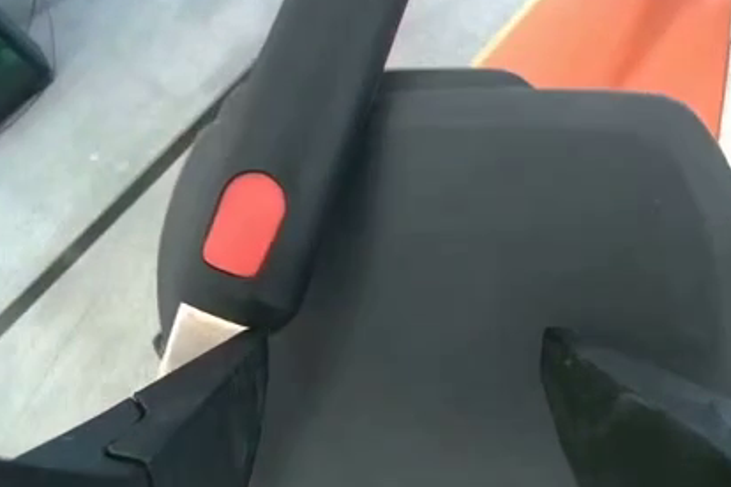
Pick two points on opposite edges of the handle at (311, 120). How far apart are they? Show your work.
Physical span ~ 2.4 cm
Edges: (241, 95), (359, 137)
Apparent span = sqrt((359 - 241)**2 + (137 - 95)**2) = 125 px
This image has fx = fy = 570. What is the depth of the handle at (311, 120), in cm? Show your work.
Distance = focal length * physical span / apparent span = 570 * 2.4 / 125 = 10.9 cm
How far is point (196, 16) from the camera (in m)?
2.138
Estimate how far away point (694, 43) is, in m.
0.244
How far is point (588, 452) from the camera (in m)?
0.089
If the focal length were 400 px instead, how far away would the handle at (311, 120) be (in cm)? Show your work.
Distance = focal length * physical span / apparent span = 400 * 2.4 / 125 = 7.7 cm
